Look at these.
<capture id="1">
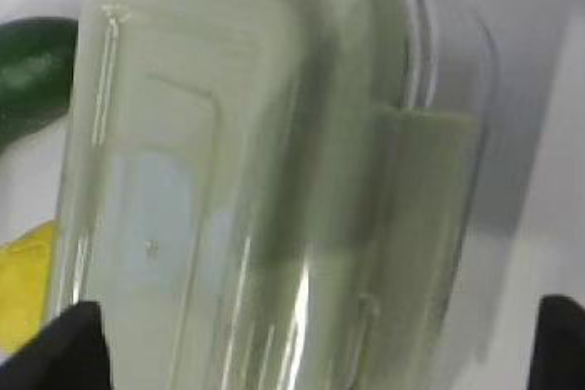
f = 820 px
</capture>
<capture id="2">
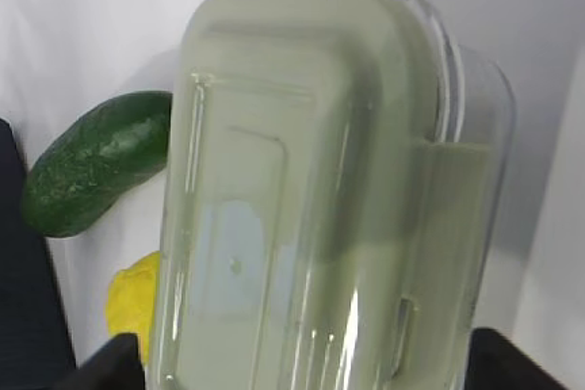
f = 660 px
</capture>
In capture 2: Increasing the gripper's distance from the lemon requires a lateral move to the right.
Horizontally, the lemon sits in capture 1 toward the left.
